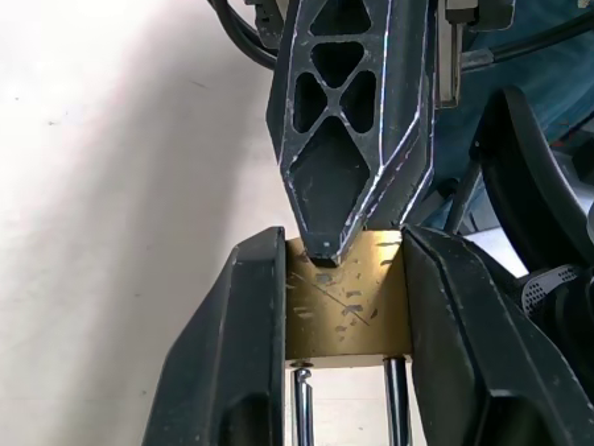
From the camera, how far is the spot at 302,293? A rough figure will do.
9 centimetres.

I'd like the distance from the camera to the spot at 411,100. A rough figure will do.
9 centimetres.

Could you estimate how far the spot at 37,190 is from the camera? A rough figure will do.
22 centimetres.

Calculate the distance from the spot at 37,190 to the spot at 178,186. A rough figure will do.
6 centimetres.

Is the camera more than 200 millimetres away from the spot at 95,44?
Yes.

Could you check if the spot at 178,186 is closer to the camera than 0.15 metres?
No.

